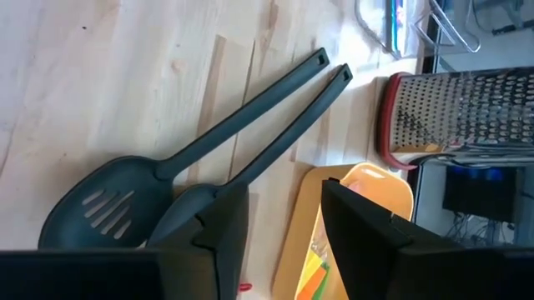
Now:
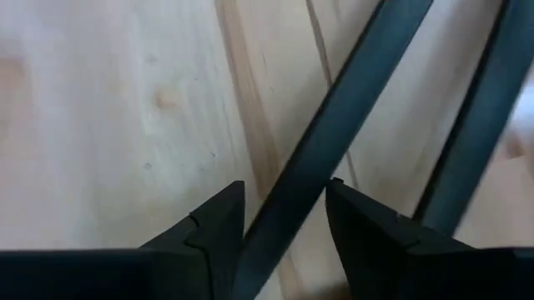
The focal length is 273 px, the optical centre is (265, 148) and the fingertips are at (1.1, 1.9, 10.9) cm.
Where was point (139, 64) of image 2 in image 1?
[172, 43]
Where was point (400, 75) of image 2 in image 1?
[270, 112]
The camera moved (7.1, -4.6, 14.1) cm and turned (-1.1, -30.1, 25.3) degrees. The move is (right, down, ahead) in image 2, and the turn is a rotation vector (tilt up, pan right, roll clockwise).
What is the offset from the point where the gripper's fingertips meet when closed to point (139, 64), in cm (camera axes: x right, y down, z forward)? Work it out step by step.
Match in image 1: (172, 43)
Lens distortion: small
Corrected for the turn = (172, 43) rotated by (1.1, 30.1, -25.3) degrees = (280, 61)
Disparity in x = 280 - 139 = 141 px
Pixels from centre = 280 - 265 = 15 px
Depth = (focal length * move right - pixels from centre * move ahead) / disparity = (273 * 7.1 - 15 * 14.1) / 141 = (1938.3 - 211.5) / 141 = 1726.8 / 141 = 12.2 cm
Right of the camera = (x - centre x) * depth / focal length = (139 - 265) * 12.2 / 273 = -5.6 cm
Down from the camera = (y - centre y) * depth / focal length = (64 - 148) * 12.2 / 273 = -3.8 cm
Offset = (right, down, depth) - fingertips = (-5.6, -3.8, 12.2) - (1.1, 1.9, 10.9) = (-6.7, -5.7, 1.3) cm
Between the fingers? no
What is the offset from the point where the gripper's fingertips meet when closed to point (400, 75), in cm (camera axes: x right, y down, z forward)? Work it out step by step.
Match in image 1: (270, 112)
Lens distortion: small
Corrected for the turn = (270, 112) rotated by (1.1, 30.1, -25.3) degrees = (403, 68)
Disparity in y = 68 - 75 = -7 px, too small to triangulate
Depth ≈ 13.1 cm
Right of the camera = (x - centre x) * depth / focal length = (400 - 265) * 13.1 / 273 = 6.5 cm
Down from the camera = (y - centre y) * depth / focal length = (75 - 148) * 13.1 / 273 = -3.5 cm
Offset = (right, down, depth) - fingertips = (6.5, -3.5, 13.1) - (1.1, 1.9, 10.9) = (5.4, -5.4, 2.2) cm
Between the fingers? no
